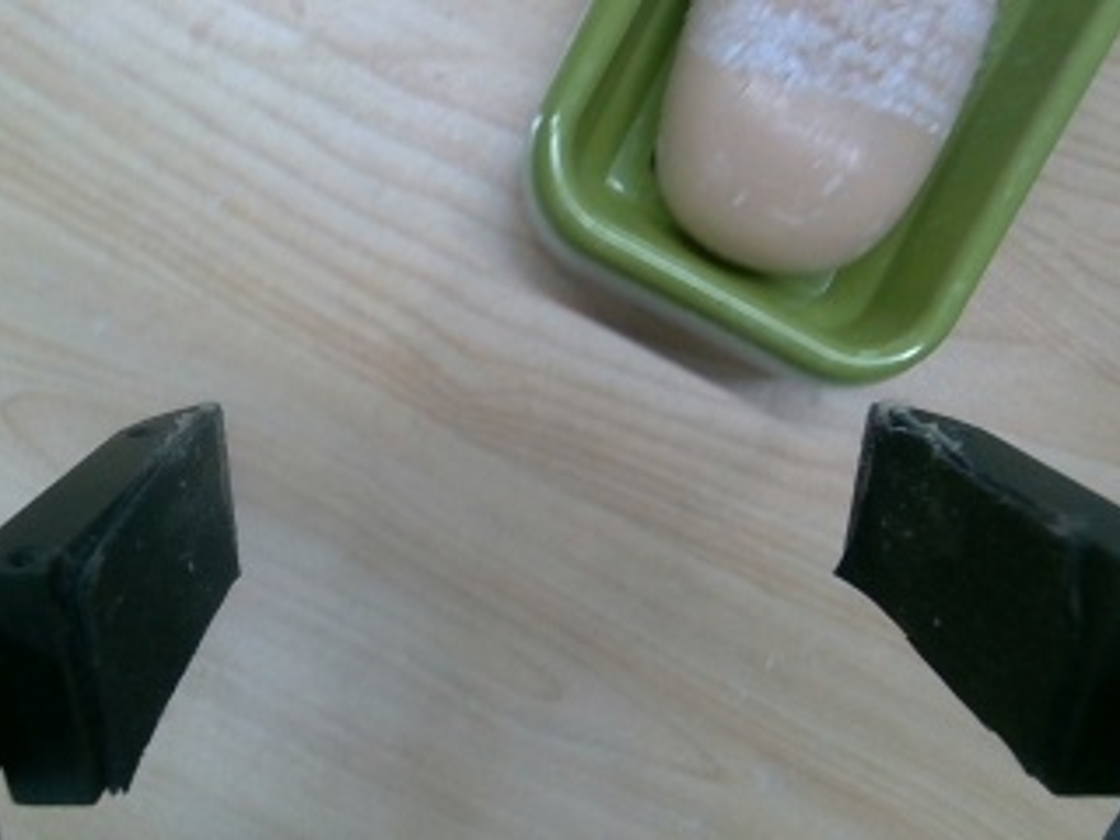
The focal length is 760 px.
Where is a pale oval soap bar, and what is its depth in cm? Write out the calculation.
Position in the image: (810, 141)
Opposite edges: (659, 138), (946, 138)
Size in pixels = 946 - 659 = 287 px
True size ≈ 5.4 cm
Distance = focal length * true size / size in pixels = 760 * 5.4 / 287 = 14.3 cm
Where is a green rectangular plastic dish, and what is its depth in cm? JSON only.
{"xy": [880, 316], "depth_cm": 15.9}
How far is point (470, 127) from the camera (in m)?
0.175
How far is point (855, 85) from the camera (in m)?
0.140
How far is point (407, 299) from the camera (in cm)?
17.9
